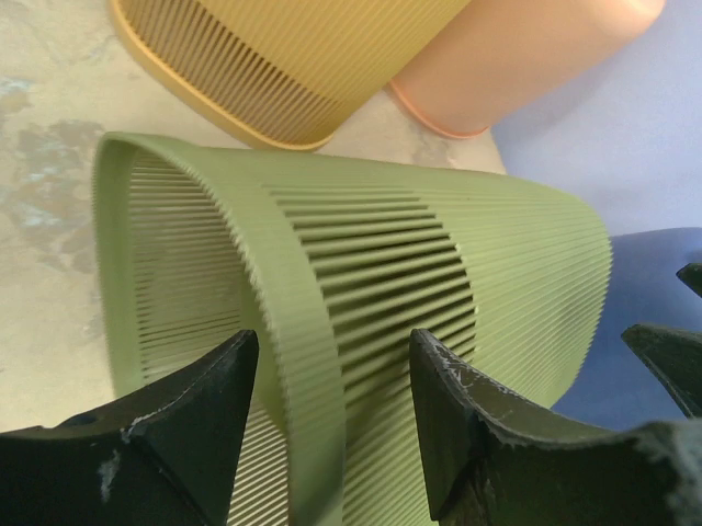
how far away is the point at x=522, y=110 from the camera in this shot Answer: 64.1 cm
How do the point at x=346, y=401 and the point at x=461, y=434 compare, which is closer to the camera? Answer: the point at x=461, y=434
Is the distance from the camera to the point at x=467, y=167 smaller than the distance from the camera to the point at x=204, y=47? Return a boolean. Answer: false
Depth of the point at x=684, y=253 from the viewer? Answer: 35.3 cm
